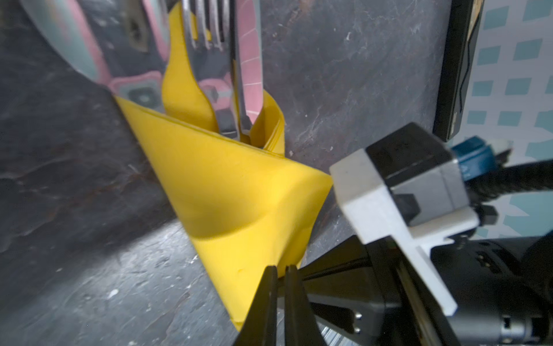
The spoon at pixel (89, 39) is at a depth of 7 centimetres.
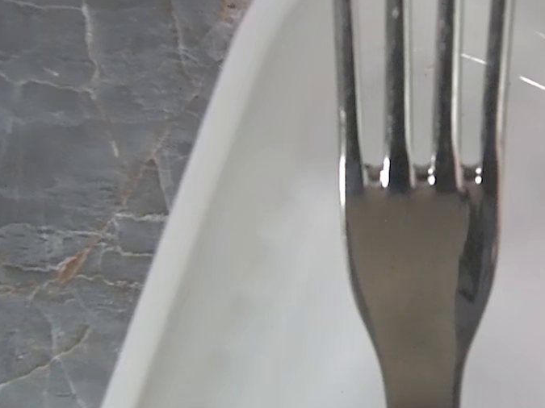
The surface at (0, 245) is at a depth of 17 centimetres.
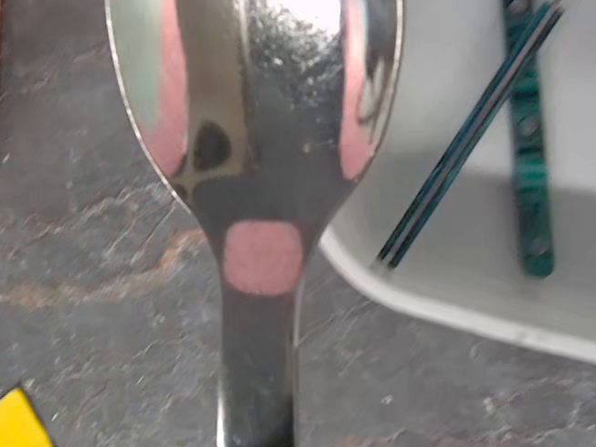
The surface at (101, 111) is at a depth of 29 centimetres.
